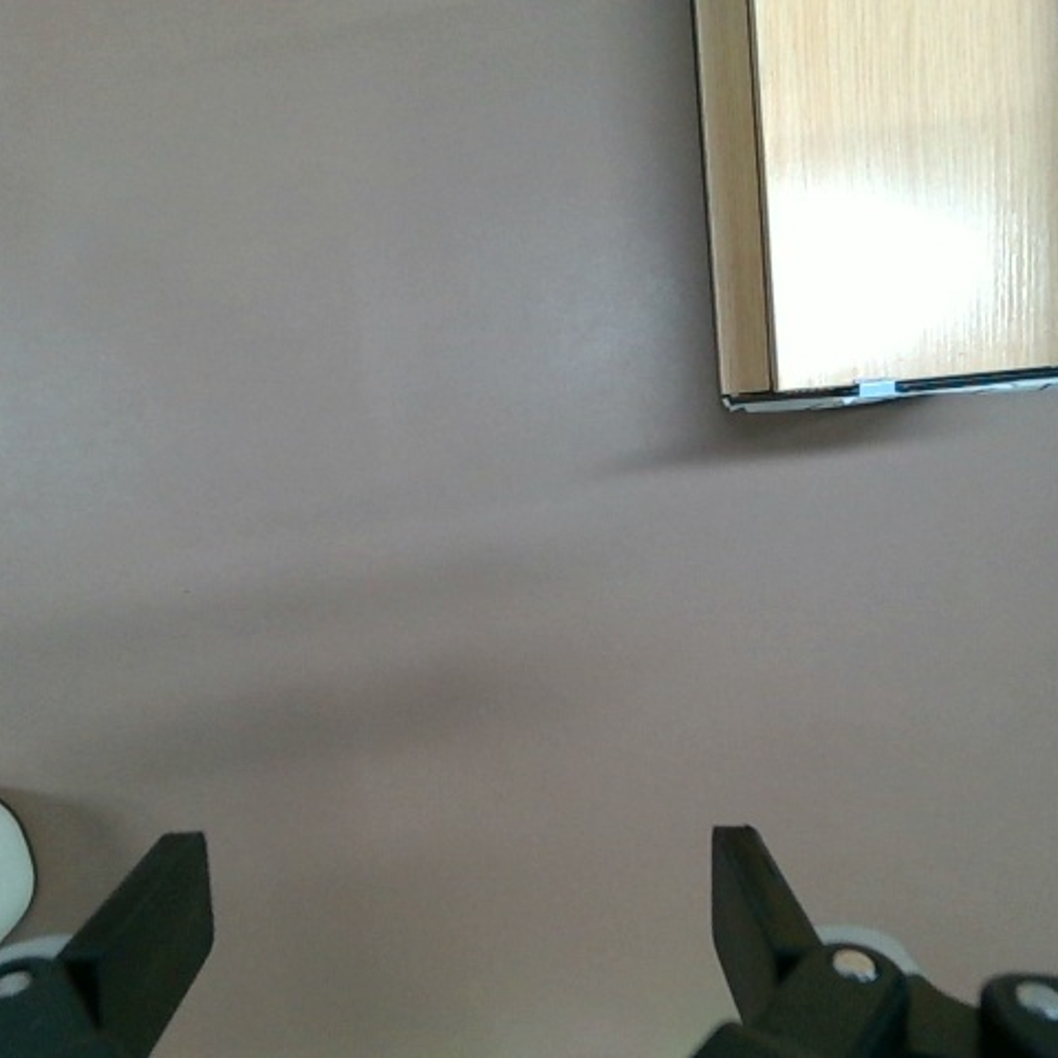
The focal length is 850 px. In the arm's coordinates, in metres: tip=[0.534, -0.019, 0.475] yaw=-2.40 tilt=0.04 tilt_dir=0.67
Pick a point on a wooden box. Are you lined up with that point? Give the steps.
Wooden box: at (924, 199)
Spot straight below the gripper: (542, 521)
Error right in the image: about 0.209 m
Error up in the image: about 0.187 m
Image right, in the arm's axes = (cos(yaw), sin(yaw)) = (cos(-2.40), sin(-2.40)) = (-0.737, -0.675)
Image up, in the arm's axes = (-sin(yaw), cos(yaw)) = (0.675, -0.737)
Move = error right * image right + error up * image up = 0.209 * (-0.737, -0.675) + 0.187 * (0.675, -0.737) = (-0.028, -0.279) m
Target = tip + move = (0.534, -0.019) + (-0.028, -0.279) = (0.506, -0.298) m
Length of the move = sqrt((-0.028)^2 + (-0.279)^2) = 0.280 m
Lined up (within 0.02 m)? 0.280 >= 0.02, so no
